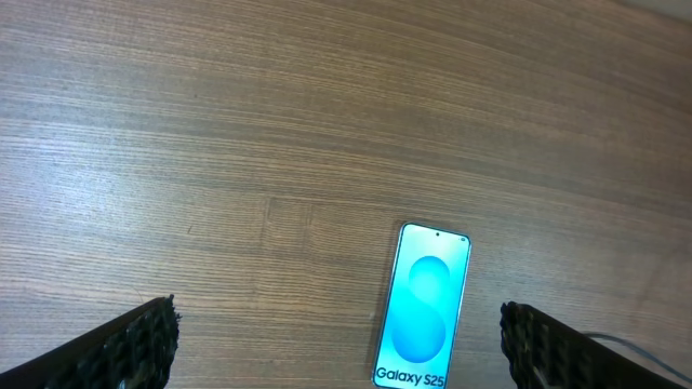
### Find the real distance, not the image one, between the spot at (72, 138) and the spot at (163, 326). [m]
0.26m.

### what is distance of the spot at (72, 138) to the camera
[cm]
27cm.

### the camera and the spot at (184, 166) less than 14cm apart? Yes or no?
No.

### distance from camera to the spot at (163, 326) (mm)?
89mm.

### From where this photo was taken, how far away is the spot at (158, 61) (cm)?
29cm.

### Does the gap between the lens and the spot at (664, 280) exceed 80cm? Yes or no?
No.

